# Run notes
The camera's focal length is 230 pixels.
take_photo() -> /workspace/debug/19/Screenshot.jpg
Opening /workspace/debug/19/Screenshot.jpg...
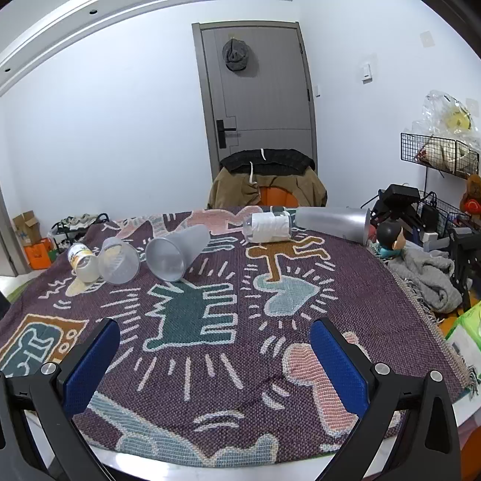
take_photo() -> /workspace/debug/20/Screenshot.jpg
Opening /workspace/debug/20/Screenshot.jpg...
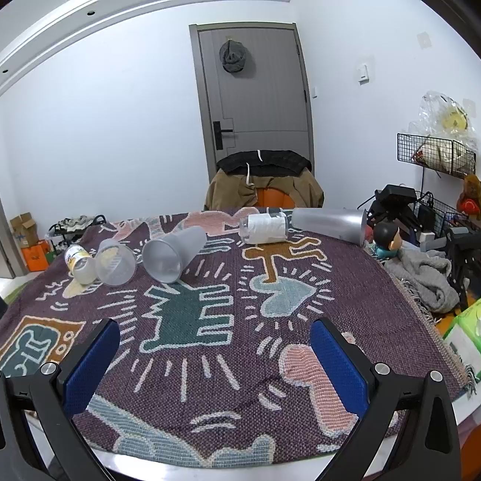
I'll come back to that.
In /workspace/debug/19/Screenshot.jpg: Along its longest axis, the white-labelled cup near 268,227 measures 10.6 cm.
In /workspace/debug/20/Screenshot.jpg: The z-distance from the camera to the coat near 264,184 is 111.7 cm.
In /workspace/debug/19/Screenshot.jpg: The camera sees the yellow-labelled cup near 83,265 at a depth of 42.2 cm.
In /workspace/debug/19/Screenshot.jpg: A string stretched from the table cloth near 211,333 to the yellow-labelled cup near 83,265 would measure 31.0 cm.
